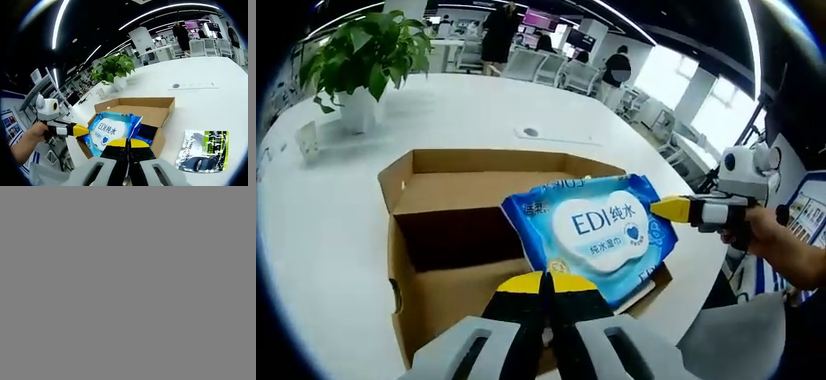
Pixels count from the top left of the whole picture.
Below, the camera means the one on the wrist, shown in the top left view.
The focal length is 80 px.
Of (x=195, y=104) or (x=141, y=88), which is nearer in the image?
(x=195, y=104)

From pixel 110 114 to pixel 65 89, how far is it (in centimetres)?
675.8

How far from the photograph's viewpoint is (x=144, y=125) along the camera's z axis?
184 mm

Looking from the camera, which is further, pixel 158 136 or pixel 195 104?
pixel 195 104

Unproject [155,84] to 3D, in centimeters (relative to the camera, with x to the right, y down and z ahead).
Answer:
(17.4, -9.7, 49.6)

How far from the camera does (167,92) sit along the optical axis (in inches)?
14.48

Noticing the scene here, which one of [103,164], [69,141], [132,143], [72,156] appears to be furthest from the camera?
[69,141]

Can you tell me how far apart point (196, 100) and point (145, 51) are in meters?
5.511

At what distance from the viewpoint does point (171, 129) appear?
21.6cm

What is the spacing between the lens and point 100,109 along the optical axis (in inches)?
14.46

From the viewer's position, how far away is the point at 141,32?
405.3cm

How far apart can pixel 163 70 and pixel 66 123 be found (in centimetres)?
73.3

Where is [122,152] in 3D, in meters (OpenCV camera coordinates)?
(-0.006, 0.053, 0.071)

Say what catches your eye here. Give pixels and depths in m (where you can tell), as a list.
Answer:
- shoe box (155, 115): 0.229 m
- wipes pack (110, 129): 0.157 m
- white table (201, 85)

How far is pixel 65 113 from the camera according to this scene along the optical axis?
72.3cm

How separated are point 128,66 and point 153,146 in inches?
22.13

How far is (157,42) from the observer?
4.123 meters

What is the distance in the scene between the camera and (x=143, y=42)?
4.380 metres
